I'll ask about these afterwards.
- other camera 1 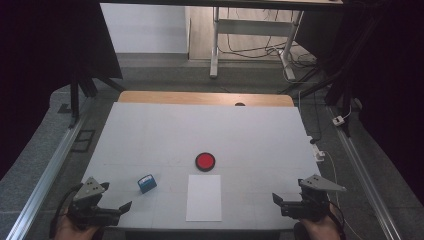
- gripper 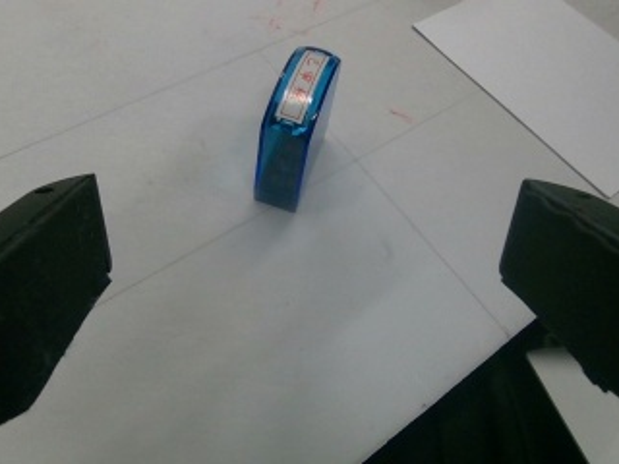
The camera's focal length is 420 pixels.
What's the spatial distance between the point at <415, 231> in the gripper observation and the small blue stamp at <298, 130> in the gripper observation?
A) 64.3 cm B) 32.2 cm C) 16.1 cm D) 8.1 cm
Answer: D
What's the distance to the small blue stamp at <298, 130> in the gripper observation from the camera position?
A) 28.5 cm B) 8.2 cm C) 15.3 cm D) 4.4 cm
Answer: C
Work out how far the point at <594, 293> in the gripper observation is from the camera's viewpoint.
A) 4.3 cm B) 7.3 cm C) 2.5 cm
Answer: B
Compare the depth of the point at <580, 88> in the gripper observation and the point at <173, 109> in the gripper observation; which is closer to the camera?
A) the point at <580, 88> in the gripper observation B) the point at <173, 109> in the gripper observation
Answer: B
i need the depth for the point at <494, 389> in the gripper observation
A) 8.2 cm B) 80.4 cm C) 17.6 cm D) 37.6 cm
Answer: C
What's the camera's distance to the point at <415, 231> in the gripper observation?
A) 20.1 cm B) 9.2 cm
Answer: A
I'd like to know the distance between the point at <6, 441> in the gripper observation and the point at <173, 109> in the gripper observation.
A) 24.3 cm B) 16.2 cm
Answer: B
